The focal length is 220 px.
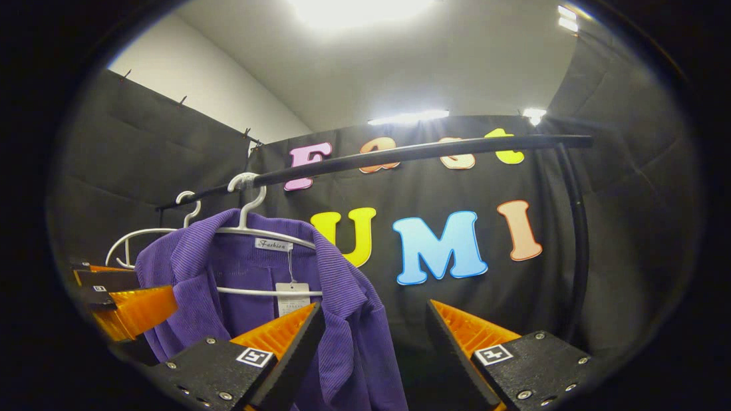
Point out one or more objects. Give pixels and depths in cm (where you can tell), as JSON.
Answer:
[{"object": "tag", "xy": [292, 302], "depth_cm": 27.1}, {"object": "black post", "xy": [580, 241]}, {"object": "rail", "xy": [426, 151], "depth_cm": 21.8}, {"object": "bare hanger", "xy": [140, 239]}, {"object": "jacket", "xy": [245, 312], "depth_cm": 23.8}]

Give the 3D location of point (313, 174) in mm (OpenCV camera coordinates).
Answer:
(-65, -44, 256)

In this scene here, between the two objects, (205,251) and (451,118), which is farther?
(451,118)

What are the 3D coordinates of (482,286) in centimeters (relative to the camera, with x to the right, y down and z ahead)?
(44.3, 35.0, 66.6)

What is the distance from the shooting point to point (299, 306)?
272 millimetres

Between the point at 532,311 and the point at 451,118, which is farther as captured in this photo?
the point at 451,118

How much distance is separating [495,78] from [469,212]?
2.434 m

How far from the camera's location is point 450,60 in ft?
5.678

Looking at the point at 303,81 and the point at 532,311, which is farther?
the point at 303,81

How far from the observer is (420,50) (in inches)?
65.32

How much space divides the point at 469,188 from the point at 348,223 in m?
0.583

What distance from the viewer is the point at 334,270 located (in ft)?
0.912

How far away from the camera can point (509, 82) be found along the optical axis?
1.812 meters

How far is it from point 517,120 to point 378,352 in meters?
1.469

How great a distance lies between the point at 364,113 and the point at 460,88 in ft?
4.569

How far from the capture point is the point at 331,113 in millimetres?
2747

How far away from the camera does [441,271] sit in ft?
2.395

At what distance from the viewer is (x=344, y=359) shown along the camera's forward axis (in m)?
0.223
